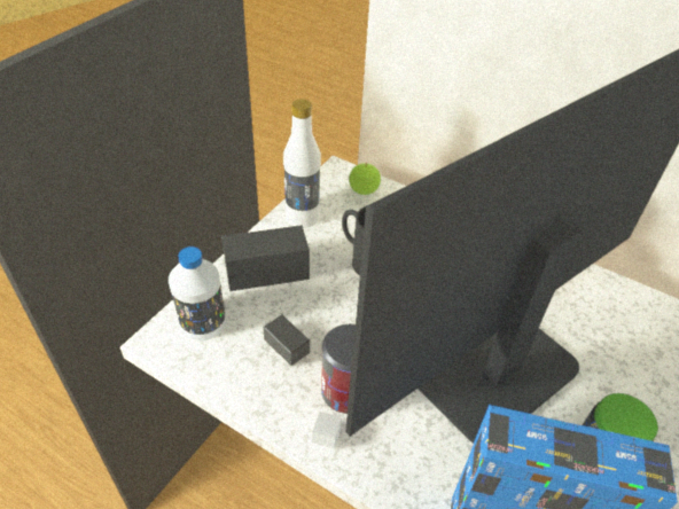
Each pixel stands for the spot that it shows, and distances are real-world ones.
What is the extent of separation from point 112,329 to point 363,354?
30.90 inches

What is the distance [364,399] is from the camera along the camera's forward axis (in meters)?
0.649

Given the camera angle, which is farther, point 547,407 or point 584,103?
point 547,407

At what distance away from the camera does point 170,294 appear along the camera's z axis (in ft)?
4.360

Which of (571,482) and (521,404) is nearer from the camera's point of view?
(571,482)

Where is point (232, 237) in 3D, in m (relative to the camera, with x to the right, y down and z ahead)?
(-0.168, -0.026, 0.963)

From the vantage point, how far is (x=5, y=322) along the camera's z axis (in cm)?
206.6

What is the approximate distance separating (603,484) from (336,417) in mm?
342

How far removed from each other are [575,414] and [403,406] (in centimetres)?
23.6

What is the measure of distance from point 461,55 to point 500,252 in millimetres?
570

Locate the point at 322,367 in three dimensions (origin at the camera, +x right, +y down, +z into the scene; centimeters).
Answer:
(-2.2, 14.6, 79.5)

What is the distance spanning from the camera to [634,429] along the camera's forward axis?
2.365ft

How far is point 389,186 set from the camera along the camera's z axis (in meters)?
1.176

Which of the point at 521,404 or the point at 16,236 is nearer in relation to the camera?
the point at 521,404

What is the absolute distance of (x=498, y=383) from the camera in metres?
0.851

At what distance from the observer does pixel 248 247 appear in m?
0.950

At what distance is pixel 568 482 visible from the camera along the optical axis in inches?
22.04
